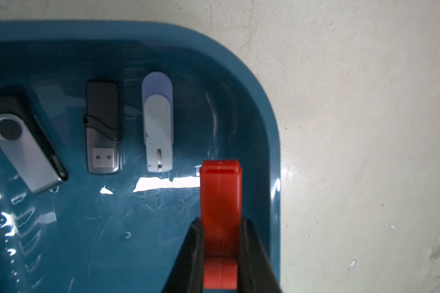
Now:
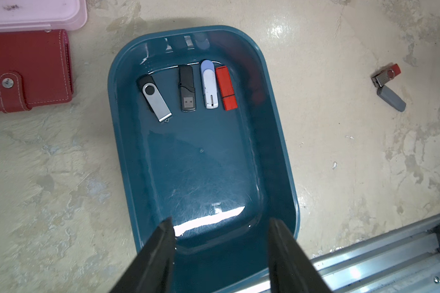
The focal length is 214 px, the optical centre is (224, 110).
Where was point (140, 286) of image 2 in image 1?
on the gripper
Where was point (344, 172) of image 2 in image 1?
[363, 273]
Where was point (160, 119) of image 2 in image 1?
[34, 187]
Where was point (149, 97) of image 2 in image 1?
[7, 143]
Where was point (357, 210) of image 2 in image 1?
out of view
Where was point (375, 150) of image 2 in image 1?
[420, 246]
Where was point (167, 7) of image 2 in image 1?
out of view
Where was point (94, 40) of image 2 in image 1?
out of view
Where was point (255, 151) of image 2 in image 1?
hidden
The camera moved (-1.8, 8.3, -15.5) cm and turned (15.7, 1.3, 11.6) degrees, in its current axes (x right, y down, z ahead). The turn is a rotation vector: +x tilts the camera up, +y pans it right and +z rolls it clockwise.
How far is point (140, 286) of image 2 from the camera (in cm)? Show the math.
Match in image 1: it moves with the camera, so can't triangulate
Depth: about 6.1 cm
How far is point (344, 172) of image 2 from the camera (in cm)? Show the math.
Match in image 1: (363, 273)
Lens distortion: small, but non-square pixels can throw off triangulation
Depth: about 32.2 cm
